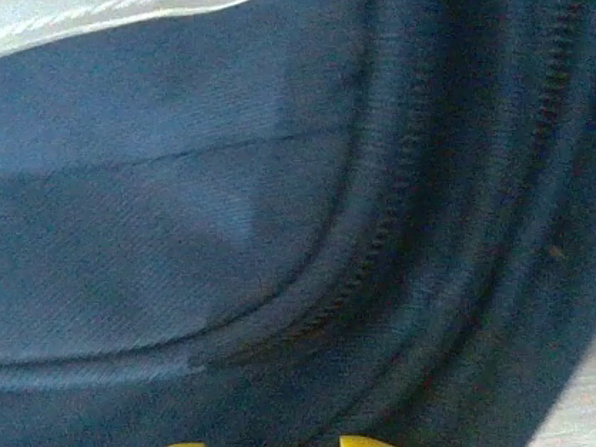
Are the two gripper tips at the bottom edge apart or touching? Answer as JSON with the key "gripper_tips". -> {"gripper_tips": "apart"}
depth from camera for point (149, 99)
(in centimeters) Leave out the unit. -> 8.0
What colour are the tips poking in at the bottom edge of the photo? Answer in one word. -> Yellow
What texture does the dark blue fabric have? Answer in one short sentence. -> It has a fine ribbed weave.
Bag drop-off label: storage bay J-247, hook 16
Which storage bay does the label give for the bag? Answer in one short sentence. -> The bag goes in storage bay J-247.
